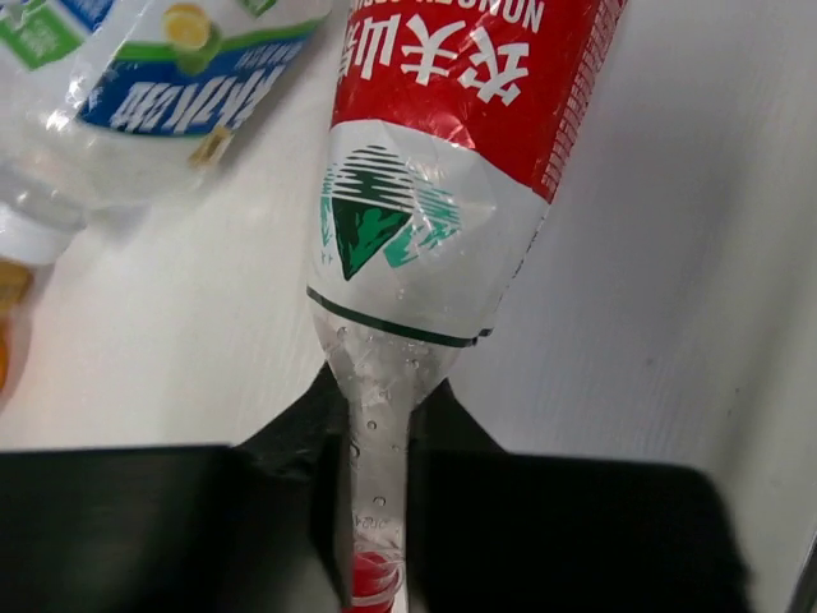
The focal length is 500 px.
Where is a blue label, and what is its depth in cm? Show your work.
Location: (188, 95)
Endpoints: (83, 107), (273, 82)
Span in pixels = sqrt((273 - 83)^2 + (107 - 82)^2) = 192 px
Real span ≈ 5.5 cm
Distance from the camera = focal length * real span / span in pixels = 500 * 5.5 / 192 = 14.3 cm
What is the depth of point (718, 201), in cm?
15.4
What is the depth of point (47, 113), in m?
0.131
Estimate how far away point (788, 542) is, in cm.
15.5
